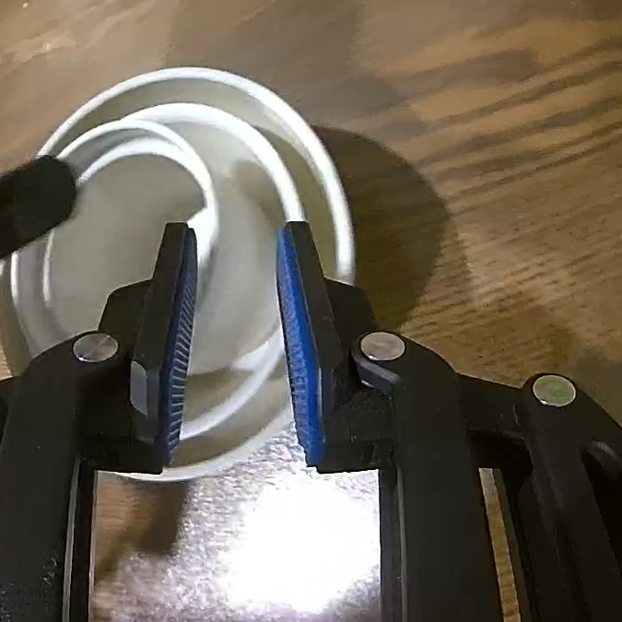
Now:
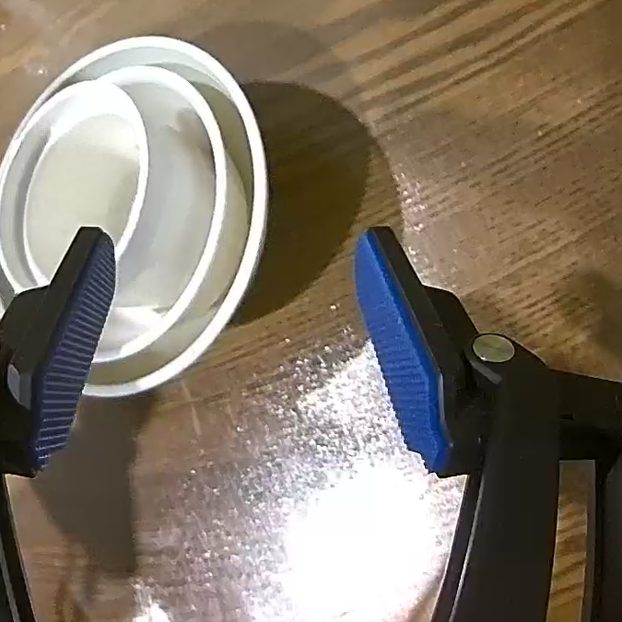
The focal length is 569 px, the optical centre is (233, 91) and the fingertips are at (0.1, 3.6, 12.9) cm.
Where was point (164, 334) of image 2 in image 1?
[229, 417]
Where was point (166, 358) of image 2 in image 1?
[221, 446]
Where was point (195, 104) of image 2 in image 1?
[263, 157]
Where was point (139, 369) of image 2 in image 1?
[187, 451]
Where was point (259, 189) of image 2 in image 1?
[344, 258]
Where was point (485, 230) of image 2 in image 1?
[554, 332]
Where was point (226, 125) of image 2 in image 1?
[298, 184]
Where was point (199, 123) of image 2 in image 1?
[266, 178]
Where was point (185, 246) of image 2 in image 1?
[249, 311]
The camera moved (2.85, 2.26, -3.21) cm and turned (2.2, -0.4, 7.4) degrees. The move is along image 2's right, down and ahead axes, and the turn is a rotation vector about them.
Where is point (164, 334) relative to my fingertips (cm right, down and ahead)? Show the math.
Same point in image 1: (229, 417)
Lens distortion: too large to triangulate
Depth ≈ 16.7 cm
Right of the camera ≈ -2.2 cm
Down from the camera ≈ 7.6 cm
From the fingertips = (right, down, depth) - fingertips = (-2.2, 7.6, 16.7) - (0.1, 3.6, 12.9) = (-2.3, 4.0, 3.8) cm
Between the fingers? no
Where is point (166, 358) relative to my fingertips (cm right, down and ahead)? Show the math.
Same point in image 1: (221, 446)
Lens distortion: too large to triangulate
Depth ≈ 16.7 cm
Right of the camera ≈ -2.1 cm
Down from the camera ≈ 8.5 cm
From the fingertips = (right, down, depth) - fingertips = (-2.1, 8.5, 16.7) - (0.1, 3.6, 12.9) = (-2.2, 4.9, 3.8) cm
Between the fingers? no
